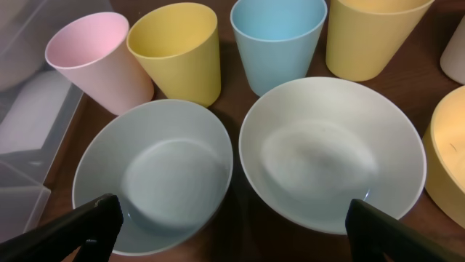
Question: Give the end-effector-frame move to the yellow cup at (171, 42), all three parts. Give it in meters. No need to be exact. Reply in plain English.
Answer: The yellow cup at (171, 42) is 0.06 m to the left, 0.05 m up and 0.18 m forward.

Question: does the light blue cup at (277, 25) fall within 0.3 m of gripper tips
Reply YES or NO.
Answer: YES

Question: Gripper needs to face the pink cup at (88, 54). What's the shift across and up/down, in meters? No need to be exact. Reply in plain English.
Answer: 0.15 m to the left and 0.04 m up in the gripper frame.

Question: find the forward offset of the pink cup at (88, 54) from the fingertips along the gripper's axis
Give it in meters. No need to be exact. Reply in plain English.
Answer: Still 0.18 m.

